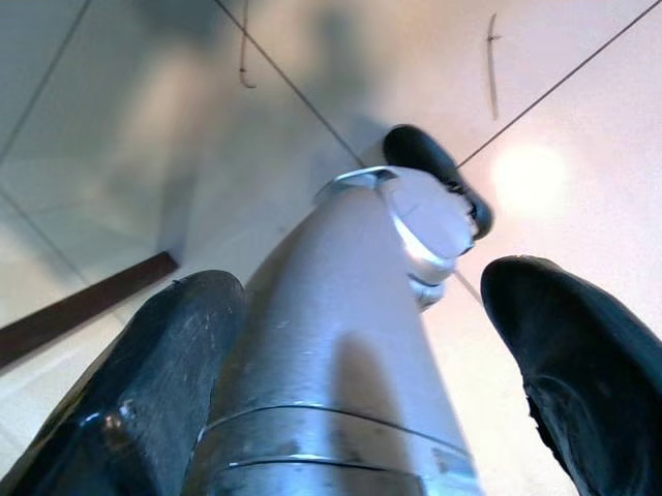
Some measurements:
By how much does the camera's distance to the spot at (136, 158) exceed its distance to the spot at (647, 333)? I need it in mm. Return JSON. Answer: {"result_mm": 750}
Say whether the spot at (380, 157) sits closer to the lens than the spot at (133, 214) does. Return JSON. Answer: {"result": true}
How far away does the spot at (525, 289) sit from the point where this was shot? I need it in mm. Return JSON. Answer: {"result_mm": 88}
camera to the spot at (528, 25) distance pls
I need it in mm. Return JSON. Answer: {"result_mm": 532}
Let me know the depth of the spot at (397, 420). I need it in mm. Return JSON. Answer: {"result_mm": 124}
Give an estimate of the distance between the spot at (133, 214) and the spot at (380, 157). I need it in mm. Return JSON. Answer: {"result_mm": 519}
